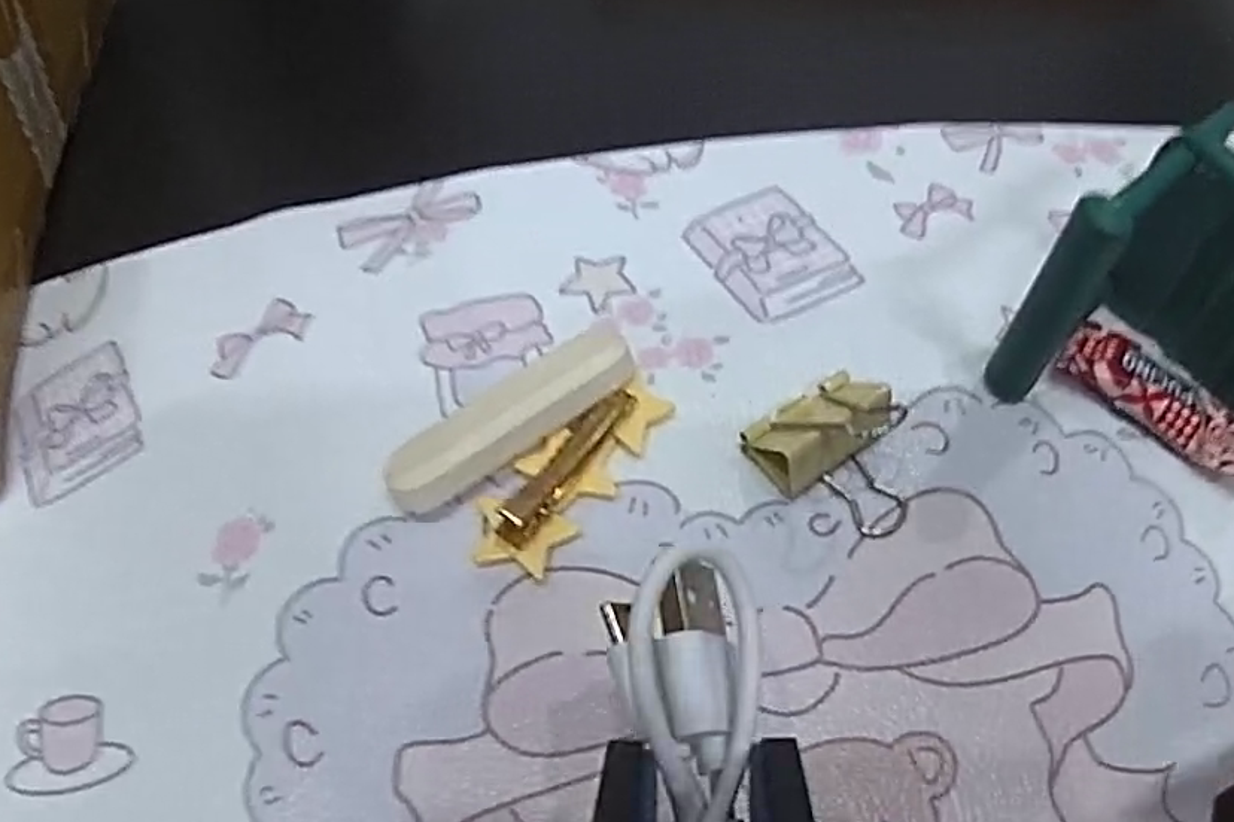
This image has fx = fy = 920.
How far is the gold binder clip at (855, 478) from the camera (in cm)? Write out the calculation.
Physical span ~ 3.7 cm
Edges: (801, 395), (891, 532)
Apparent span = sqrt((891 - 801)**2 + (532 - 395)**2) = 164 px
Distance from the camera = focal length * physical span / apparent span = 920 * 3.7 / 164 = 20.8 cm
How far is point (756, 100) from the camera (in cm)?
26.8
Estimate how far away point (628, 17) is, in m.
0.29
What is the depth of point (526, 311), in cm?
22.2
